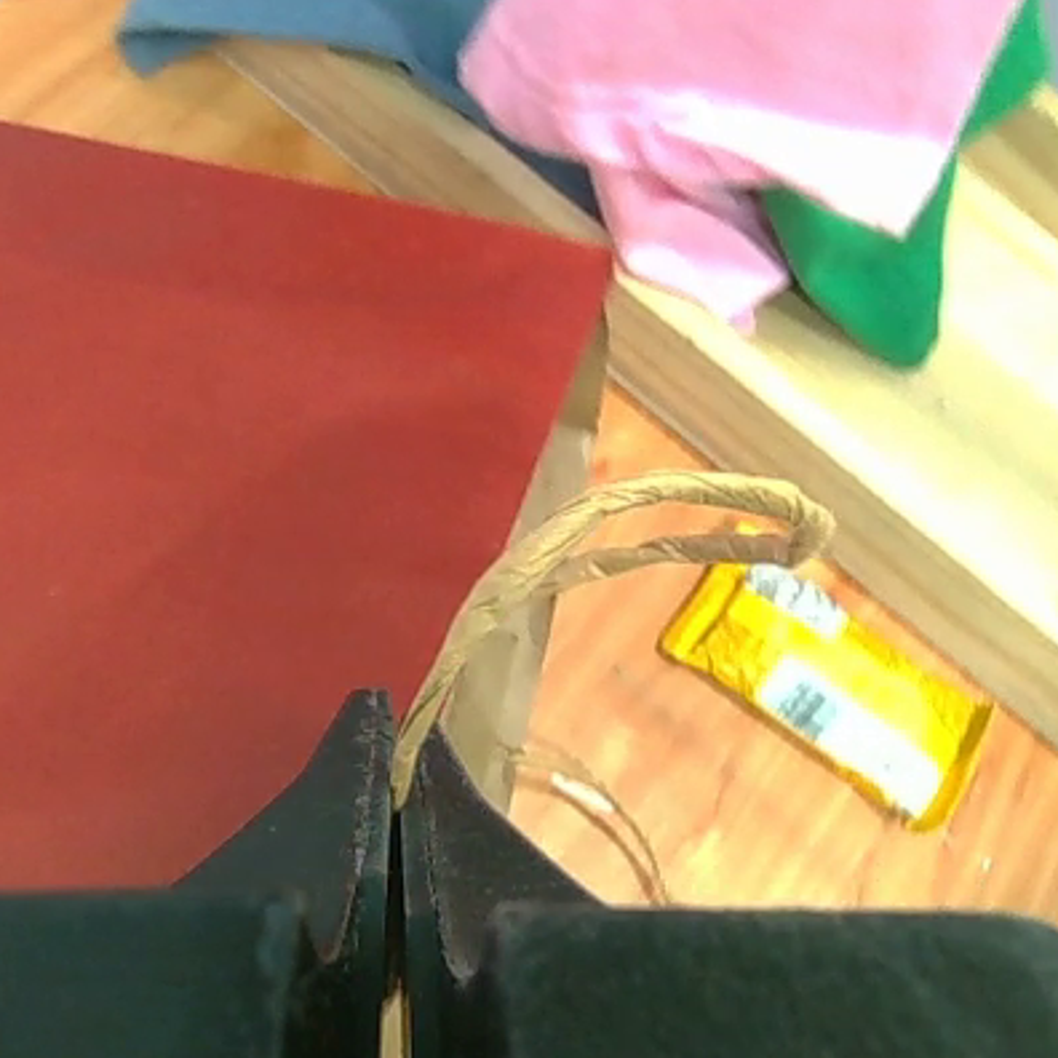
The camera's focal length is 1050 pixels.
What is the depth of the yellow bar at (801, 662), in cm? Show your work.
True size ≈ 12.9 cm
Edges: (696, 588), (967, 778)
Size in pixels = sqrt((967 - 696)^2 + (778 - 588)^2) = 331 px
Distance from the camera = focal length * true size / size in pixels = 1050 * 12.9 / 331 = 40.9 cm
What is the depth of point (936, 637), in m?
0.438
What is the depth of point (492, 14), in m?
0.270
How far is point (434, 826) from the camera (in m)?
0.094
